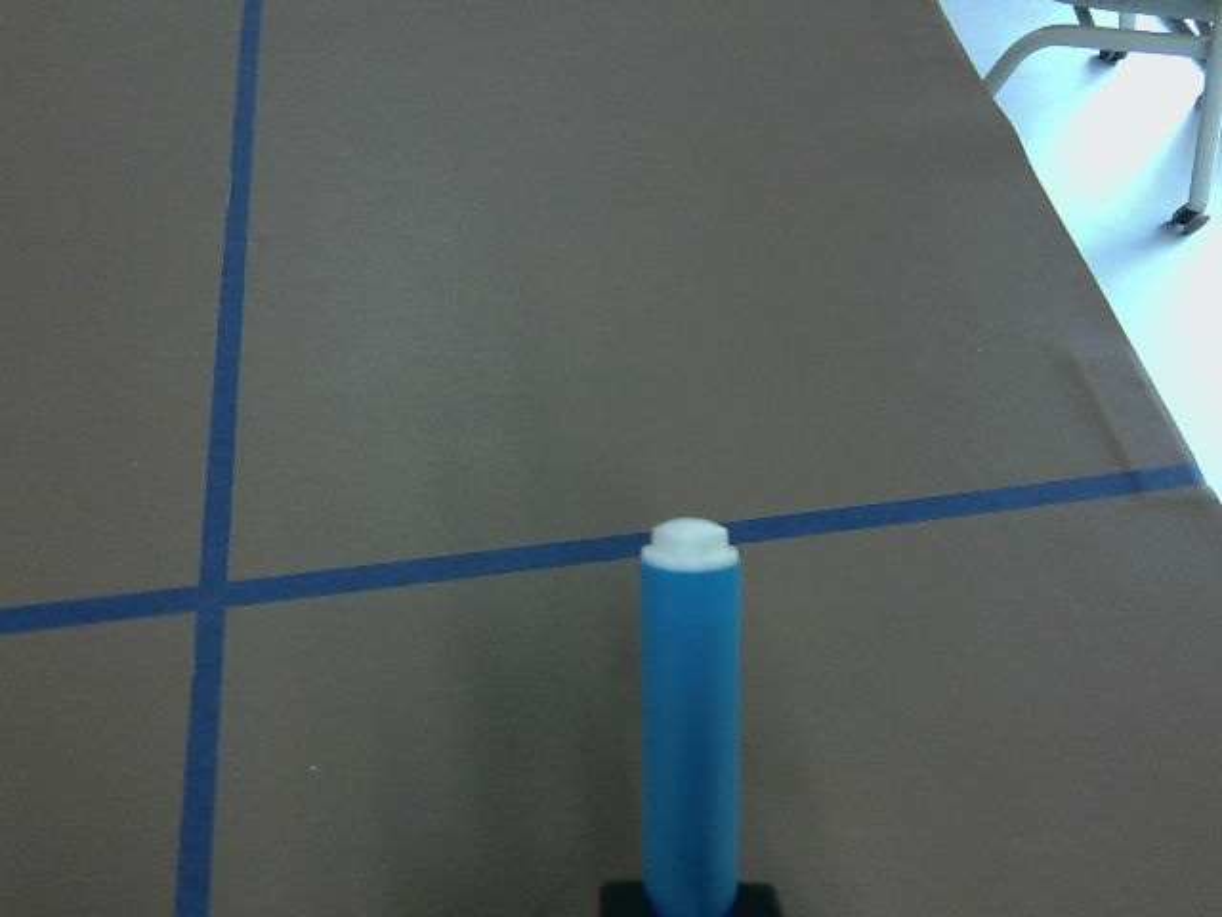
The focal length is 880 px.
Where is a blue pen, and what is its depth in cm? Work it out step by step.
Position in the image: (690, 562)
Opposite edges: (644, 717), (737, 717)
Size in pixels = 737 - 644 = 93 px
True size ~ 2.1 cm
Depth = focal length * true size / size in pixels = 880 * 2.1 / 93 = 19.9 cm
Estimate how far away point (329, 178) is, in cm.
42.9
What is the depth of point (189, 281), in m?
0.392
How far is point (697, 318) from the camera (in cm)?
40.1
